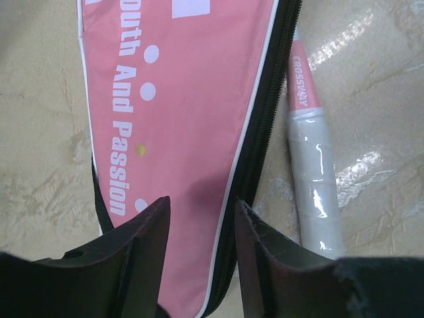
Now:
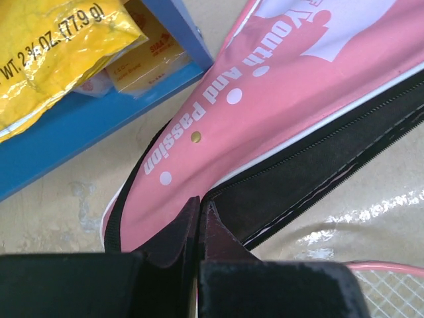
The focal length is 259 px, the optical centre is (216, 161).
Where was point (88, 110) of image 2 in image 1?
out of view
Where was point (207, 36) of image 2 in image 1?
out of view
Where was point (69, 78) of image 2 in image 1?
out of view
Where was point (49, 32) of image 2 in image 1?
out of view
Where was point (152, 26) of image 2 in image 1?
out of view
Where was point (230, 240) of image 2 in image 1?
on the gripper
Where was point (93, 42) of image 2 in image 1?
out of view
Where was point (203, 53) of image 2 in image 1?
out of view
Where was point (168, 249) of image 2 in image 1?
on the gripper
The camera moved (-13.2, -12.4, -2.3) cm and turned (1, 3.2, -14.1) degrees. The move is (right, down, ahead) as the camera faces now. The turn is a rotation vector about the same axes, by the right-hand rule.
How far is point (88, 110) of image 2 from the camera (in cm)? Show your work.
Same point in image 1: out of view, so can't triangulate
Depth by eye ≈ 25.2 cm
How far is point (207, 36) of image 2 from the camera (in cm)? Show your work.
Same point in image 1: out of view, so can't triangulate
Depth by eye ≈ 23.6 cm
